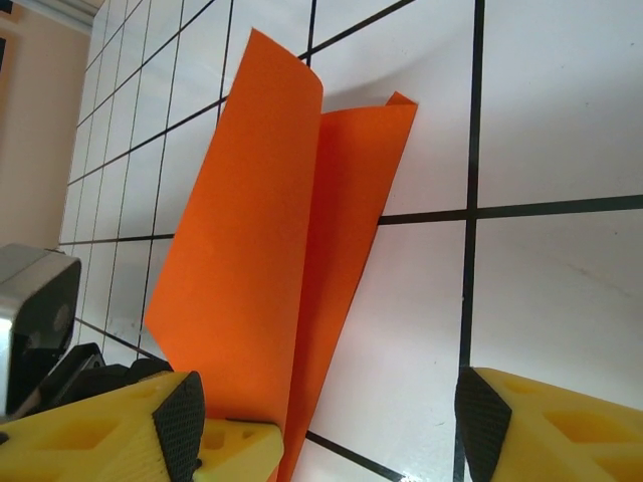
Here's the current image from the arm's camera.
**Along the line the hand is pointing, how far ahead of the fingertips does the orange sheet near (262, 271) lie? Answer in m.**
0.059 metres

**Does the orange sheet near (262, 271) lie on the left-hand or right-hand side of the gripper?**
left

